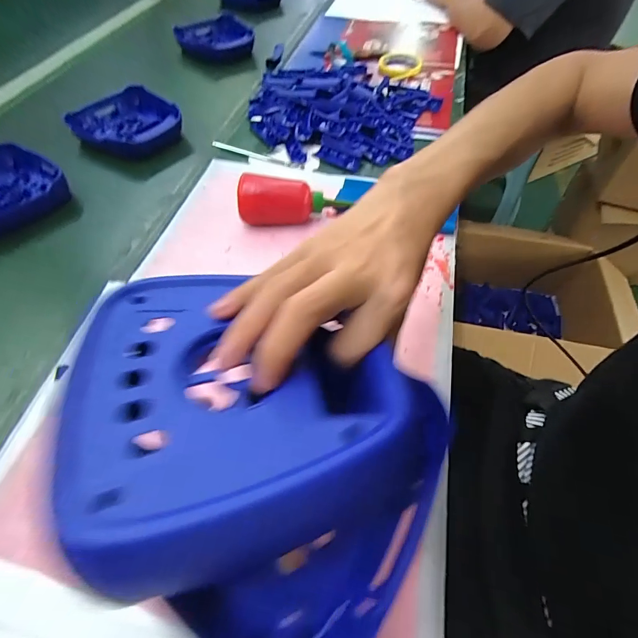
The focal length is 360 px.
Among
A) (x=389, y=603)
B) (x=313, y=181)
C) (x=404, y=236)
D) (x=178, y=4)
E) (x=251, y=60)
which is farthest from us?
(x=178, y=4)

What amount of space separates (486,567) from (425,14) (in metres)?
1.22

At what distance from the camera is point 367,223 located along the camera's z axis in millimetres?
220

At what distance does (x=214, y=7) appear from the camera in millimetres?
1070

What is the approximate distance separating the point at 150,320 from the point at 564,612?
1.679ft

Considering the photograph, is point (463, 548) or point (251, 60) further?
point (251, 60)

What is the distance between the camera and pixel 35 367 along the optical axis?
1.334ft

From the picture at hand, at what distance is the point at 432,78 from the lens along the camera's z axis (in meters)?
0.77

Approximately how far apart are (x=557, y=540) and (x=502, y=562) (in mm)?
72

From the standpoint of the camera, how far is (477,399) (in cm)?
54.4

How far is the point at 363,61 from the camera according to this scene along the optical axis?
794mm

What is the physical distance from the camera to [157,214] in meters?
0.55

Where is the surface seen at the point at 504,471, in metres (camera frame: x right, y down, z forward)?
(0.256, 0.211, 0.499)

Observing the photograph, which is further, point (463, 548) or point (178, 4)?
point (178, 4)

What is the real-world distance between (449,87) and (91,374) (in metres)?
0.84

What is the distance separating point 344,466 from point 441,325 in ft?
0.98

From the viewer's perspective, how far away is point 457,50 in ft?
2.73

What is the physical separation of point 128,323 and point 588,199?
1607 mm

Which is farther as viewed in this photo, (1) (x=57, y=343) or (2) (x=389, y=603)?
(1) (x=57, y=343)

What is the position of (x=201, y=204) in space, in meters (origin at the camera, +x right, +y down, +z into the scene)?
(-0.174, -0.170, 0.535)

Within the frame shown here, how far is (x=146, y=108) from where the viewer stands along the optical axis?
71.2cm

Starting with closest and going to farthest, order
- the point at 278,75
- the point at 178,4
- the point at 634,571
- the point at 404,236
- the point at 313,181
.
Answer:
the point at 404,236 → the point at 634,571 → the point at 313,181 → the point at 278,75 → the point at 178,4

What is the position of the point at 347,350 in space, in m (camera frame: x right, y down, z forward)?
(0.015, 0.017, 0.198)
